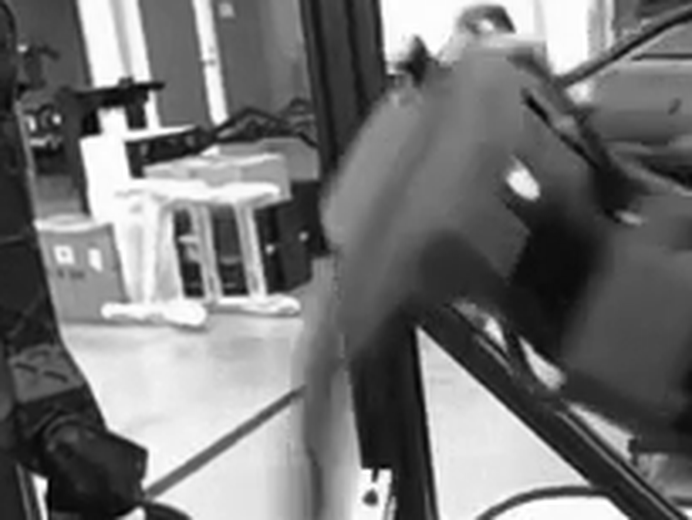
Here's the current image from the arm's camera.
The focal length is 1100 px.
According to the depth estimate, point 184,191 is 4.79 m from the camera.
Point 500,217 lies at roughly 0.30 m from the camera.
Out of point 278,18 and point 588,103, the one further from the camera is point 278,18.
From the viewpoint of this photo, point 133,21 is 5.46 m away.
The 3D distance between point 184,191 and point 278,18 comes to 1.05 m.
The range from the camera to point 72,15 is 5.50 m.
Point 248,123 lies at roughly 5.44 m from the camera.
